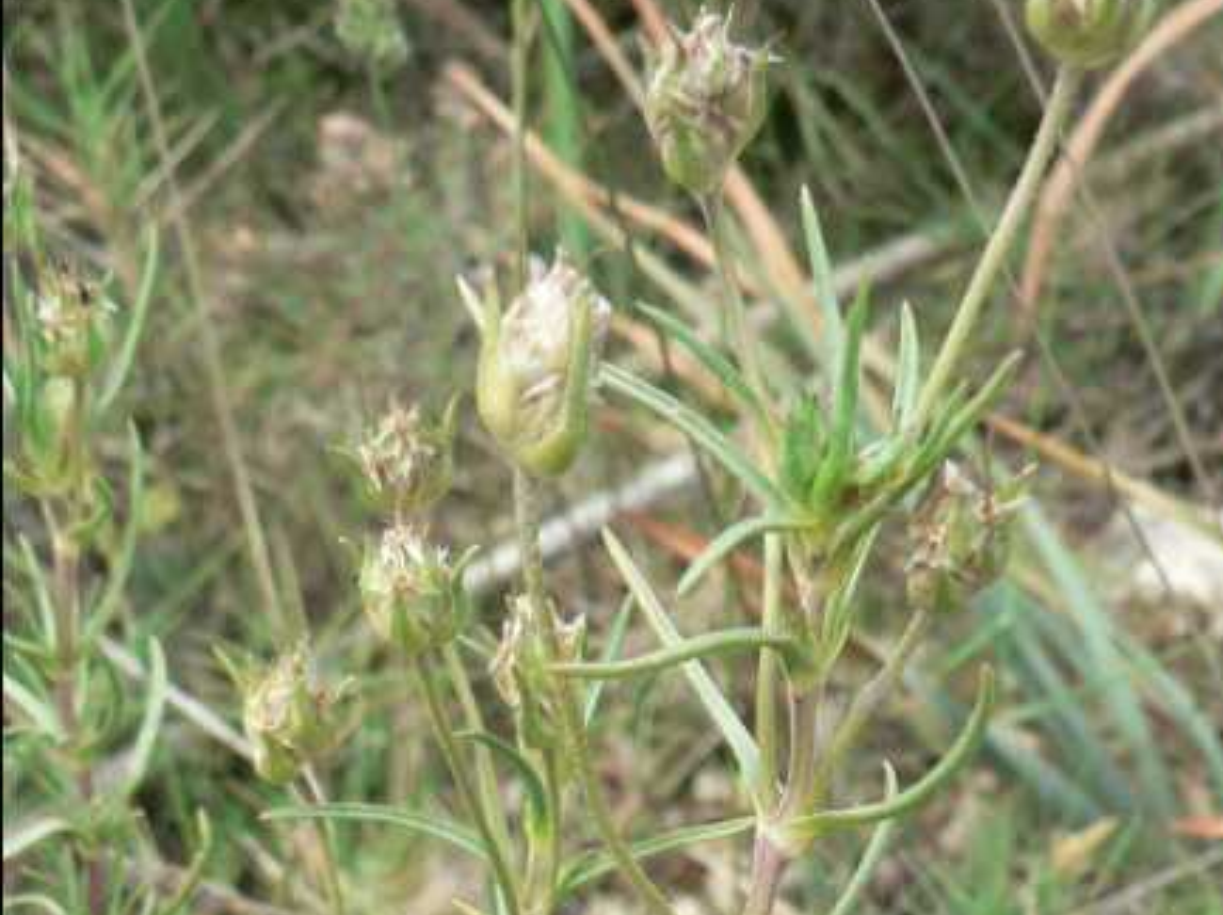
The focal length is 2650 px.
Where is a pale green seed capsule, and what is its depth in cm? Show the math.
Pixel: (540, 368)
Endpoints: (529, 473), (560, 249)
Apparent span = sqrt((560 - 529)^2 + (473 - 249)^2) = 226 px
True span ≈ 1.2 cm
Depth = focal length * true span / apparent span = 2650 * 1.2 / 226 = 14.1 cm
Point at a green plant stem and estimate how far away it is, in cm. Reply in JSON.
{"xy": [74, 727], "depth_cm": 21.9}
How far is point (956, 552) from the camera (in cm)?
15.8
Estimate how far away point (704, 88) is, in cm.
15.6
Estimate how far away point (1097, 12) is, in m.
0.152
